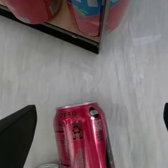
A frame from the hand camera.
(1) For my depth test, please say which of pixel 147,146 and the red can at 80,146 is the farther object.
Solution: Pixel 147,146
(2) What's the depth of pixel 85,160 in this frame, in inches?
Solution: Approx. 7.1 in
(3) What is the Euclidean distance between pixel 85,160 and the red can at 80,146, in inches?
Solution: Approx. 0.6 in
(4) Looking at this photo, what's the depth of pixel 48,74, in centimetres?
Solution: Approx. 25.9 cm
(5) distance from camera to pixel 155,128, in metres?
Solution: Approx. 0.244 m
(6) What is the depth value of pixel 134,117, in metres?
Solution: Approx. 0.247 m
